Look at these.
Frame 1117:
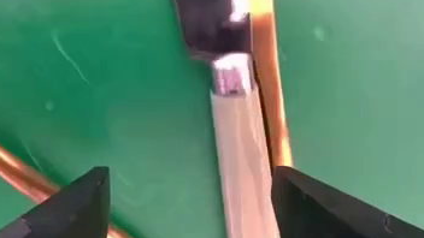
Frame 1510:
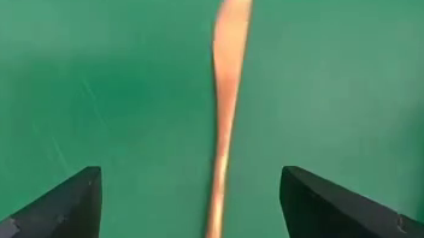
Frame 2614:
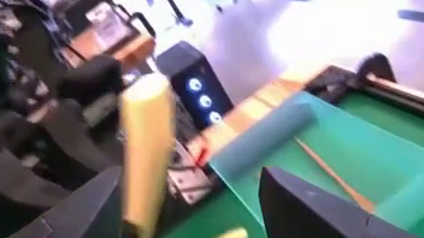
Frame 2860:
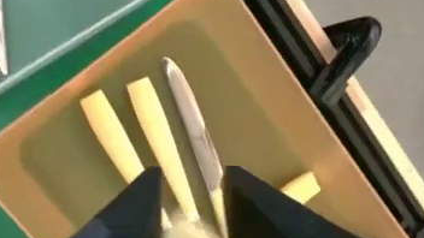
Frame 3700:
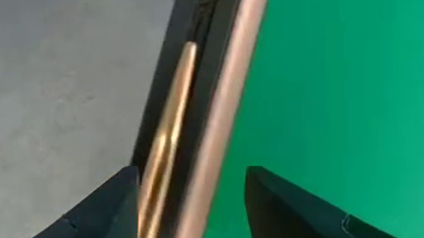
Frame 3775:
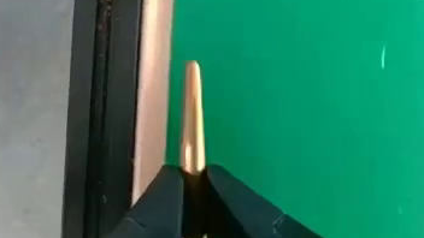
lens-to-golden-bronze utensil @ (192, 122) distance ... 10.1 cm
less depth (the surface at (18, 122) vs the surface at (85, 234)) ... the surface at (85, 234)
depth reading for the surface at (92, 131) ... 10.1 cm
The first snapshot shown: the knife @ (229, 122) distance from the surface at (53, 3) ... 5.9 cm
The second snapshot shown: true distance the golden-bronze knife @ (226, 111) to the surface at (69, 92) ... 7.9 cm
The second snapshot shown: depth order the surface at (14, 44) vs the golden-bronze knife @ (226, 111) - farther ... the golden-bronze knife @ (226, 111)
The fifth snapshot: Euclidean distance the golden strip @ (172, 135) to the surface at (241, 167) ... 2.5 cm
